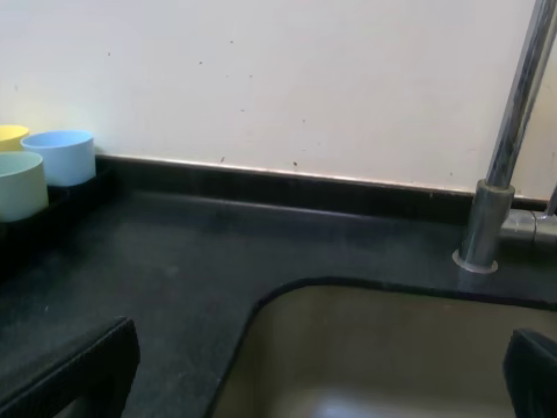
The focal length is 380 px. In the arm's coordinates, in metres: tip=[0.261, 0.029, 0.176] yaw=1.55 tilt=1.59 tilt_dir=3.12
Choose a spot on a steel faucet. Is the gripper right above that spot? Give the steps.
Steel faucet: at (511, 128)
Where the gripper would land: below the picture
Offset right in the picture ≈ 0.165 m
Offset up in the picture ≈ 0.275 m
Picture right, in the arm's axes = (cos(yaw), sin(yaw)) = (cos(1.55), sin(1.55)) = (0.021, 1.000)
Picture up, in the arm's axes = (-sin(yaw), cos(yaw)) = (-1.000, 0.021)
Move = offset right · picture right + offset up · picture up = 0.165 · (0.021, 1.000) + 0.275 · (-1.000, 0.021) = (-0.272, 0.171) m
Goal = tip + move = (0.261, 0.029) + (-0.272, 0.171) = (-0.011, 0.200) m
Distance to move = √((-0.272)² + 0.171²) = 0.321 m
Lined up (within 0.02 m)? 0.321 ≥ 0.02, so no
